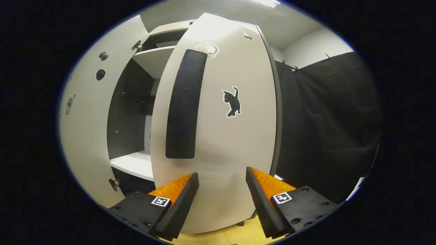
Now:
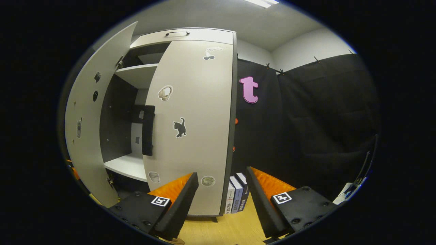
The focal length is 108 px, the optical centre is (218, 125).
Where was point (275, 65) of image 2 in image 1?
[289, 62]
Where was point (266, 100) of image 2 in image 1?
[285, 97]
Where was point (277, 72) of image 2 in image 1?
[292, 69]
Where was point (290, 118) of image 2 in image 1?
[309, 114]
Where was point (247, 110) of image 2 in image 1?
hidden
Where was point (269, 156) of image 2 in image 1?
[291, 154]
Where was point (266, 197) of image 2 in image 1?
on the gripper
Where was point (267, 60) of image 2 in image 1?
[281, 58]
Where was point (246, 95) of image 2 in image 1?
hidden
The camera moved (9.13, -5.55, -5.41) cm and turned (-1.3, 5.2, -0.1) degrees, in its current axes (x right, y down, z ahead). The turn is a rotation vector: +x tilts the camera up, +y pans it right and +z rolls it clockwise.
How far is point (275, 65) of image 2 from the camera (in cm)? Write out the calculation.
Match in image 1: (289, 62)
Lens distortion: too large to triangulate
Depth ≈ 137.3 cm
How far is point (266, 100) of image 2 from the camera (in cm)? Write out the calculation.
Match in image 1: (285, 97)
Lens distortion: too large to triangulate
Depth ≈ 88.8 cm
